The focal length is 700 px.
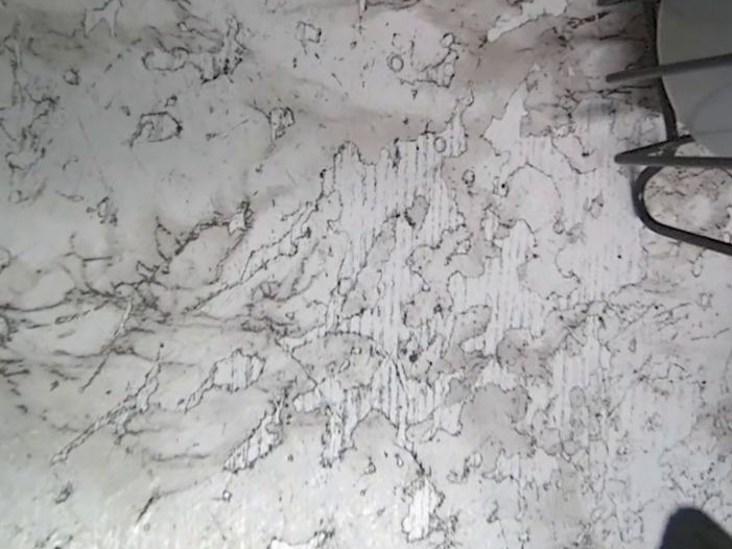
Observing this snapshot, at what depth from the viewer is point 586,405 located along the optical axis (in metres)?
0.28

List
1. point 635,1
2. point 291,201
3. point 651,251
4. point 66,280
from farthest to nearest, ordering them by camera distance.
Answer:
point 651,251
point 635,1
point 291,201
point 66,280

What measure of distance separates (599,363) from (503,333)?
0.149ft

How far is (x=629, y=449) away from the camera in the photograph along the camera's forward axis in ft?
0.96

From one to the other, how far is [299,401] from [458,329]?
6.2cm

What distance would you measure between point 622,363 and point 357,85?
0.15m

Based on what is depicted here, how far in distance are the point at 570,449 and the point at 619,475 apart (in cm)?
2.6

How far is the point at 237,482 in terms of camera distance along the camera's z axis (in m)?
0.23

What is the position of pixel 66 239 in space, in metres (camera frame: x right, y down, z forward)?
(-0.087, -0.010, 0.197)

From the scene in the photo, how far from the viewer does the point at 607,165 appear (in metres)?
0.28

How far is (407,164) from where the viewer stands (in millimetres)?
241

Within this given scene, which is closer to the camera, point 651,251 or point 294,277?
point 294,277

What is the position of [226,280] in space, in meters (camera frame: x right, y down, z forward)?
(-0.044, 0.001, 0.218)

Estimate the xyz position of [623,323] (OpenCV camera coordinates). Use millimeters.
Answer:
(99, 15, 287)

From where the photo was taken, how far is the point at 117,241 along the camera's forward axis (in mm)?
203

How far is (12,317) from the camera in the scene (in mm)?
194

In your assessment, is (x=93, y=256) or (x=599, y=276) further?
(x=599, y=276)

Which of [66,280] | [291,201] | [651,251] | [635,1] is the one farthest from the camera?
[651,251]

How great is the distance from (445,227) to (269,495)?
10.1 centimetres

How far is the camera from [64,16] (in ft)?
0.62

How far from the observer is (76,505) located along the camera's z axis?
20.8 centimetres

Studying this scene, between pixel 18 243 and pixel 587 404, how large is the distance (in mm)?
208

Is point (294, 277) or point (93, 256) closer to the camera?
point (93, 256)
